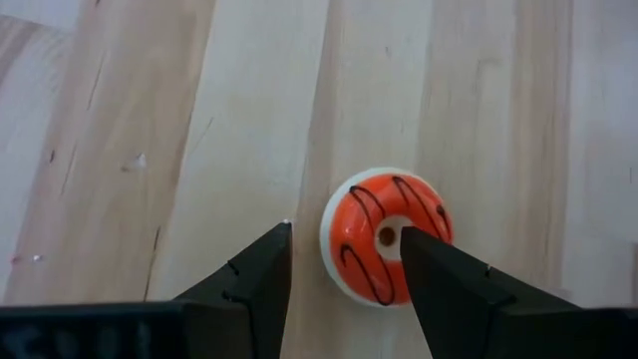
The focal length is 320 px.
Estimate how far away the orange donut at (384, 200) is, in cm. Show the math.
Physical span ~ 4.7 cm
Edges: (342, 288), (420, 178)
Span in pixels = sqrt((420 - 342)**2 + (288 - 178)**2) = 135 px
Distance = focal length * physical span / span in pixels = 320 * 4.7 / 135 = 11.1 cm
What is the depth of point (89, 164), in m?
0.11
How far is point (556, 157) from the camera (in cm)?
15.0
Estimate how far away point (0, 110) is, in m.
0.10
